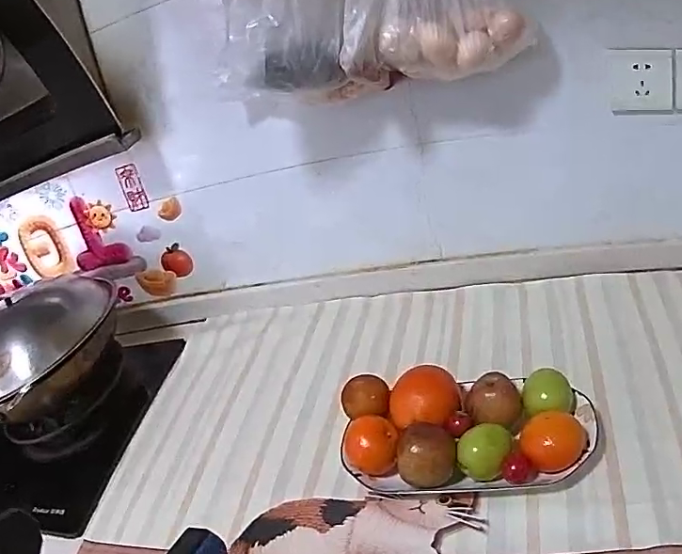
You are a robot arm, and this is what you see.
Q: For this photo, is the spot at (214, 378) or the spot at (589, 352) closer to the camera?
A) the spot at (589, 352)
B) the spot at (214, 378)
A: A) the spot at (589, 352)
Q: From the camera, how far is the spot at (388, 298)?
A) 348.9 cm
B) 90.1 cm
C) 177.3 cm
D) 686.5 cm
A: B) 90.1 cm
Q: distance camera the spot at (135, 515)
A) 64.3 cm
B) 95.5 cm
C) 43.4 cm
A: A) 64.3 cm
